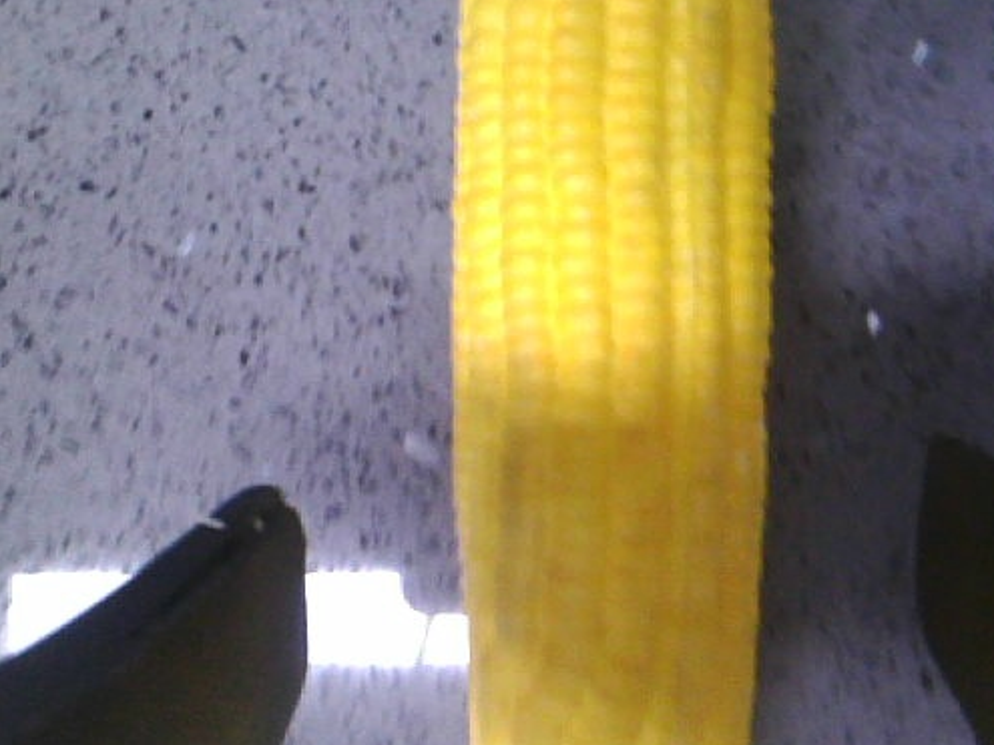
fingertips → the corn at pixel (613, 262) (centimetres) = 4
